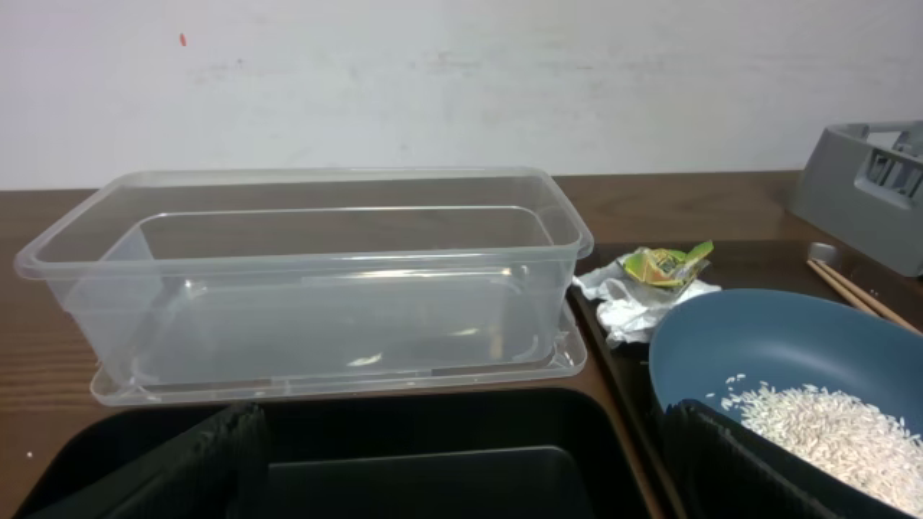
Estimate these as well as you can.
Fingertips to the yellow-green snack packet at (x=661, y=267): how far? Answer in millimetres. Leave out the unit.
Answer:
302
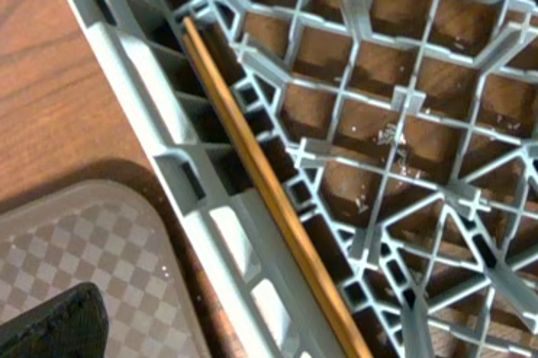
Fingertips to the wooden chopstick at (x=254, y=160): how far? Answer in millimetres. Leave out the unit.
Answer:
187
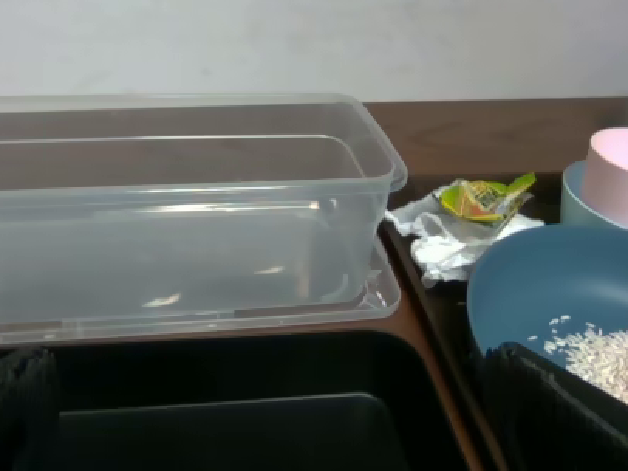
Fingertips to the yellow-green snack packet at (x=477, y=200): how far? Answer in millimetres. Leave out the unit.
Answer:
295
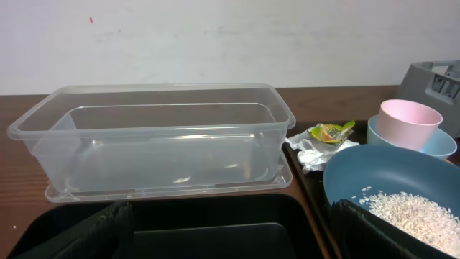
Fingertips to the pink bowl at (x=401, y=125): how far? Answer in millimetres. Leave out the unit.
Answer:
323
